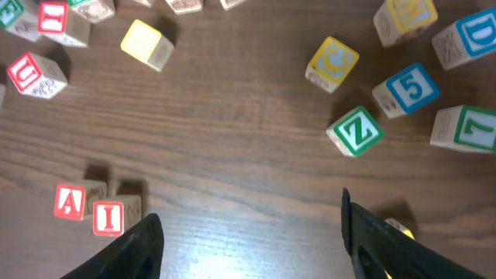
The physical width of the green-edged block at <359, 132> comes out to 0.029 m.
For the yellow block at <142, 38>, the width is 0.029 m.
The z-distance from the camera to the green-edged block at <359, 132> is 0.195 m.
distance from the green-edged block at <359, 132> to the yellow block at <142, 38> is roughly 0.200 m
